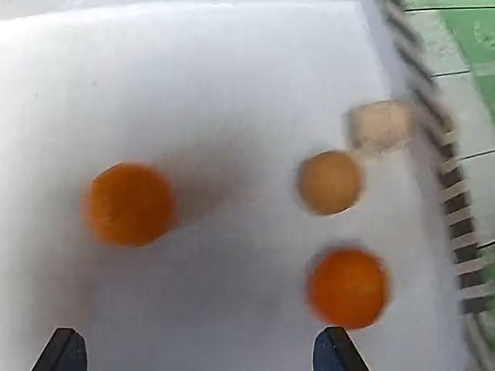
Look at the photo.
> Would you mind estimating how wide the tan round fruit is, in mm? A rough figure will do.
29 mm
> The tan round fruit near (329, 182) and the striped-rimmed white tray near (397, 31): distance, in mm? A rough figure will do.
91 mm
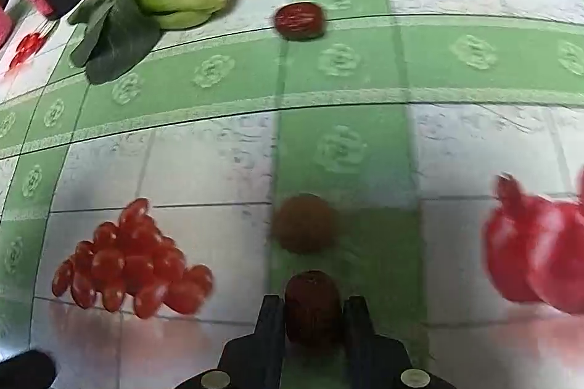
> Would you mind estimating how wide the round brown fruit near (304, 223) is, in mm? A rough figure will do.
25 mm
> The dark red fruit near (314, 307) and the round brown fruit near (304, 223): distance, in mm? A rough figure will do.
28 mm
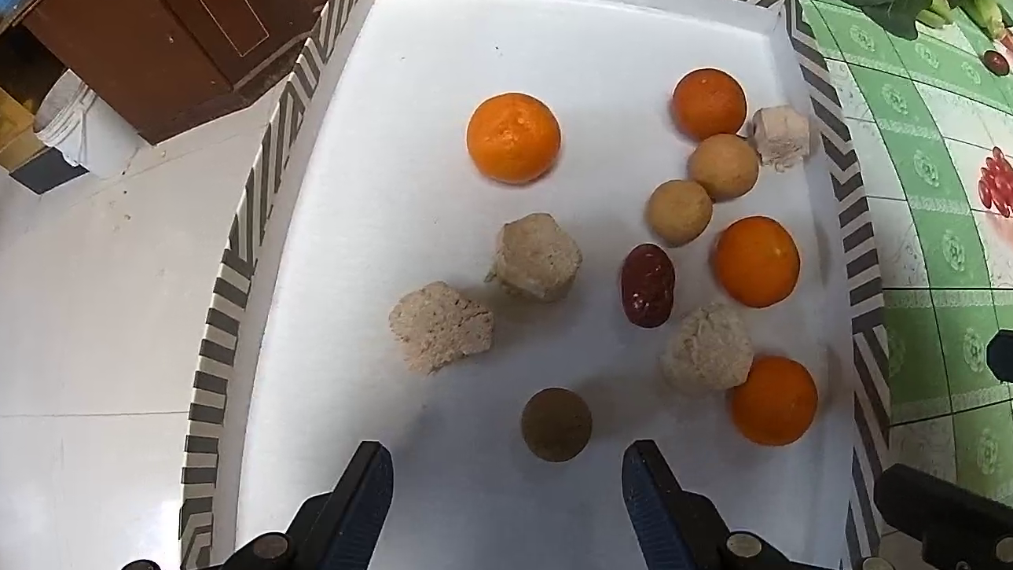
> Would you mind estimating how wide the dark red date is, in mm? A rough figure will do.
19 mm
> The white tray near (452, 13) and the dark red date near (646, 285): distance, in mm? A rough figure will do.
169 mm
